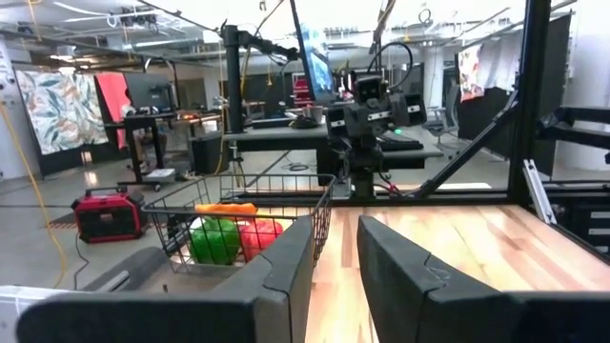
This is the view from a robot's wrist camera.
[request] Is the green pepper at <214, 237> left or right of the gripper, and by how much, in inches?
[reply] That's 6.4 in to the left.
